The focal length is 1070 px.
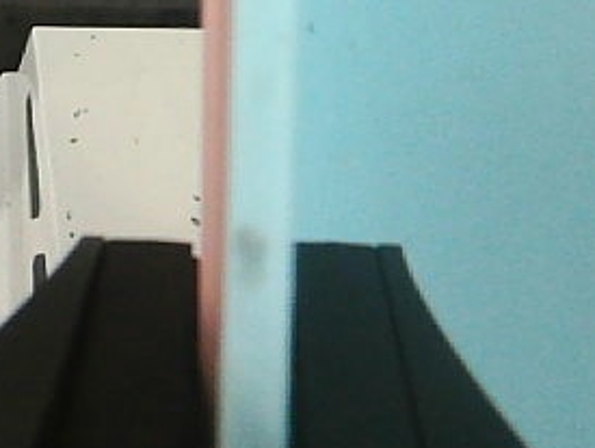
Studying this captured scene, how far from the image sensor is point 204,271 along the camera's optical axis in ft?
0.32

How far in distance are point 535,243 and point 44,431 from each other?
134 mm

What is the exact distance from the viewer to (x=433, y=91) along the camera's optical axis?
0.632 ft

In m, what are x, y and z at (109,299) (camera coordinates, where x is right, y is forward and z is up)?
(-0.019, 0.105, -0.007)

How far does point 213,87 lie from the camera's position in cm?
9.1

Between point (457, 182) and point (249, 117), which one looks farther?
point (457, 182)

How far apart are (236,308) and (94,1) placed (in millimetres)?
1000

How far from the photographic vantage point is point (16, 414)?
0.08m

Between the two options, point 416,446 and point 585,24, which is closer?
point 416,446

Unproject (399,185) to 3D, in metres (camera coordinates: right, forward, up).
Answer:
(0.018, 0.196, 0.007)

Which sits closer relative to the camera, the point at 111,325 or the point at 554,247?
the point at 111,325

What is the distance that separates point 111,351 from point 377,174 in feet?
0.34

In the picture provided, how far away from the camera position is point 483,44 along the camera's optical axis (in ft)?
0.62

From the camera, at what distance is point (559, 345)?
206 mm

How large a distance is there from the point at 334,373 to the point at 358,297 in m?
0.01

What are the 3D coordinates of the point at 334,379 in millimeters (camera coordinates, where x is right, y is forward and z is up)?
(3, 94, -13)

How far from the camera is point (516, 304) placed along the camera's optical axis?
0.673 ft

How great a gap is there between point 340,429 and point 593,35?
0.401 ft

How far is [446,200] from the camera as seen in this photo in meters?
0.20

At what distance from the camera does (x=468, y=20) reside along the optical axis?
0.19 meters
